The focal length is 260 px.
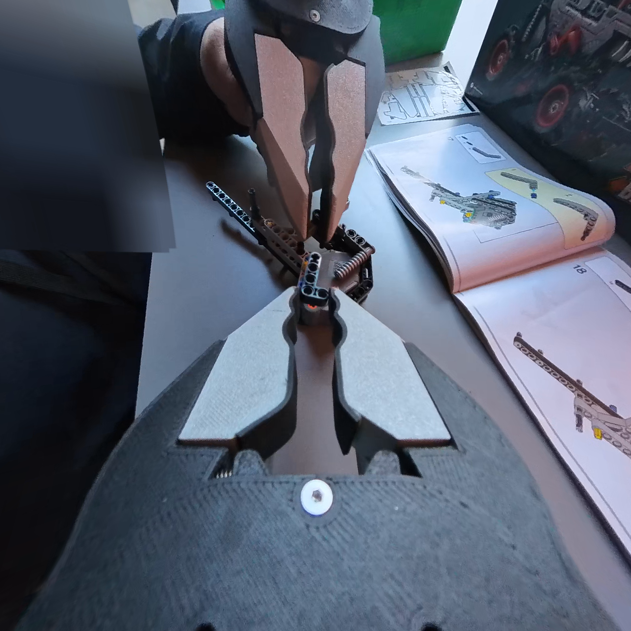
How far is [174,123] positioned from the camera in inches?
11.06

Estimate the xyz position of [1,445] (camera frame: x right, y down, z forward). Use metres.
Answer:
(-0.171, 0.071, 0.144)

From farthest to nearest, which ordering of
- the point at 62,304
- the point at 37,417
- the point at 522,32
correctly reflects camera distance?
the point at 522,32
the point at 62,304
the point at 37,417

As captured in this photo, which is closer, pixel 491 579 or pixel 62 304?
pixel 491 579

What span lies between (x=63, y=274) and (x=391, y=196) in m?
0.27

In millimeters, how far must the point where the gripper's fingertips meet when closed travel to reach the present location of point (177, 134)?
285

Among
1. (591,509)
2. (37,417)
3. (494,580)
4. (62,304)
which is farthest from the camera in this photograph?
(62,304)

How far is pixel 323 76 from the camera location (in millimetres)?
148

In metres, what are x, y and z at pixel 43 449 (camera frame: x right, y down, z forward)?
(-0.167, 0.083, 0.163)

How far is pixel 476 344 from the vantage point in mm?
180

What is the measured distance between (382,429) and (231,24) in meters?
0.19

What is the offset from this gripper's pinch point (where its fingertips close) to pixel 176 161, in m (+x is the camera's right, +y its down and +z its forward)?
(-0.154, -0.158, 0.142)

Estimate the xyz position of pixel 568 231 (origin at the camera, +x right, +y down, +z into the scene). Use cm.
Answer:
(18.3, -6.1, 19.2)

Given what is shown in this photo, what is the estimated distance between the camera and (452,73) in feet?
1.12

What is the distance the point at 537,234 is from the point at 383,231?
110mm

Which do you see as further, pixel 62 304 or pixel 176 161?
pixel 176 161

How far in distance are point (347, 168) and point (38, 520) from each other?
28.9 cm

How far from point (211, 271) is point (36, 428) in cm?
14.8

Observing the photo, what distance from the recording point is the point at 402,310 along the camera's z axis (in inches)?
7.70

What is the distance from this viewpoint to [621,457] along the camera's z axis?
0.14 m

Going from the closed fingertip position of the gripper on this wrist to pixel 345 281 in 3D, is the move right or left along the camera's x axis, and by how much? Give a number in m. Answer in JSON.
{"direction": "right", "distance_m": 0.020}

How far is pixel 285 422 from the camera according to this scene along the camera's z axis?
0.07 m

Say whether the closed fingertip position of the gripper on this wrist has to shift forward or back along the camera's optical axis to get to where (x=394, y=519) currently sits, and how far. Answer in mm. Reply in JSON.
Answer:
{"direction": "back", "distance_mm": 106}

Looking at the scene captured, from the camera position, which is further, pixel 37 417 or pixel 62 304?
pixel 62 304

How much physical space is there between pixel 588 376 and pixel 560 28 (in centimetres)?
27.1

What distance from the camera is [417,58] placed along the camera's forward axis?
364mm

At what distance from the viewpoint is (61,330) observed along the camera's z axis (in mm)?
180
